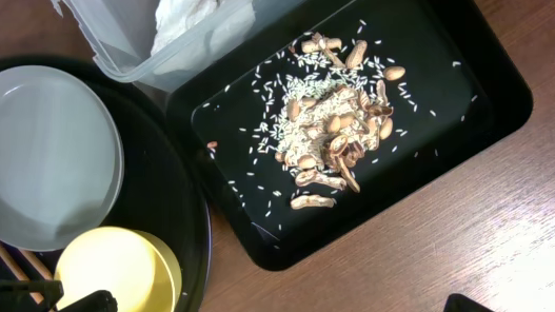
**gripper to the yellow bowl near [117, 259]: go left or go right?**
left

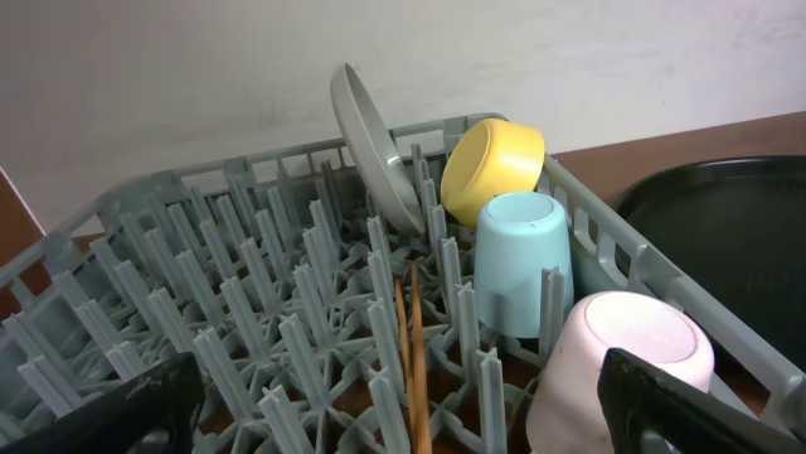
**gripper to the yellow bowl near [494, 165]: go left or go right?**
right

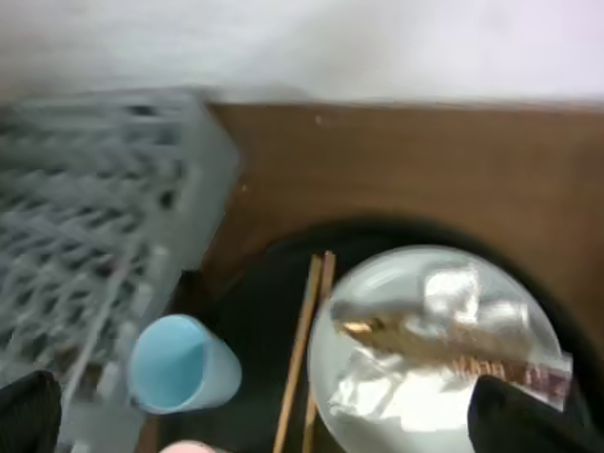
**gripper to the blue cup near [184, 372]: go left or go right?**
left

